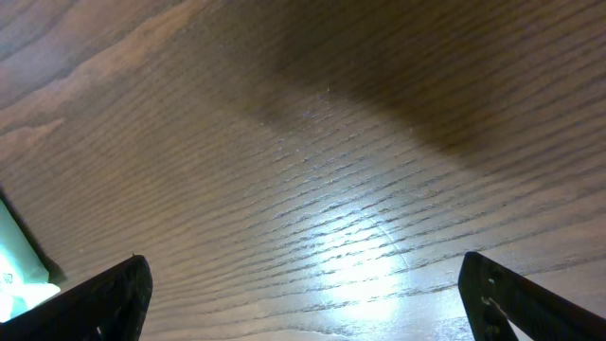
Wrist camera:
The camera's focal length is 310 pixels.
From the viewpoint of this shot, is the spot at pixel (x=442, y=206) under 0.2 m away?
=> yes
From the viewpoint of this shot, is the spot at pixel (x=382, y=54) under 0.077 m away?
=> no
From the viewpoint of this shot, is the spot at pixel (x=38, y=19) under 0.1 m away?
=> no
From the viewpoint of this shot, is the spot at pixel (x=407, y=197) under 0.3 m away?
=> yes
From the viewpoint of this shot, is the spot at pixel (x=88, y=247) under 0.11 m away?
=> no
